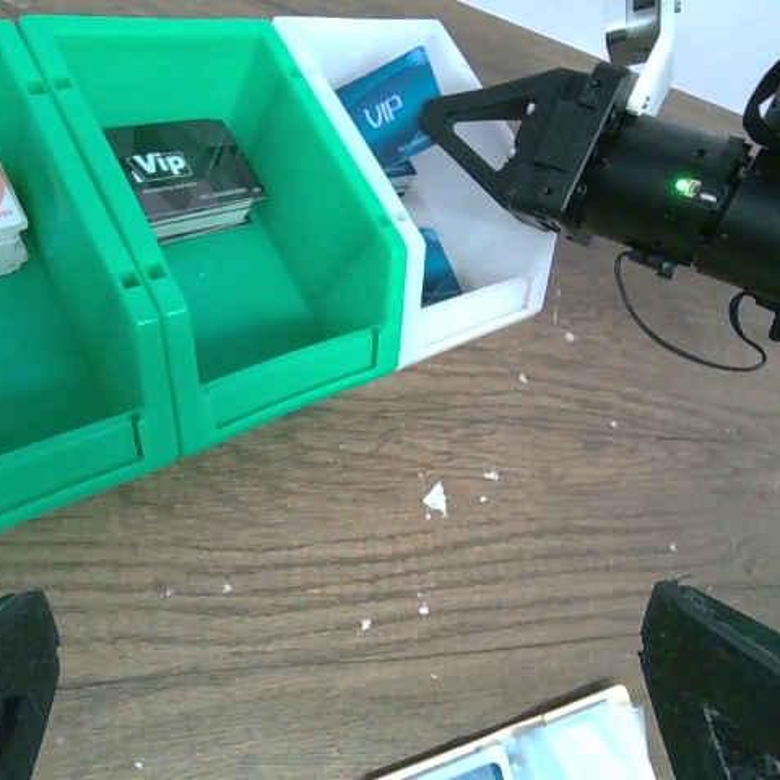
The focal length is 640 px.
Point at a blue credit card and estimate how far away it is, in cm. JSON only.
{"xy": [384, 101], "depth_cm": 34.1}
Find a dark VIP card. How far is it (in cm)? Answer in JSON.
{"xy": [186, 169], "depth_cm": 32.4}
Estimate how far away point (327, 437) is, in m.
0.328
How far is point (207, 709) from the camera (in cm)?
25.6
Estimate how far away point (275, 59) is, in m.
0.308
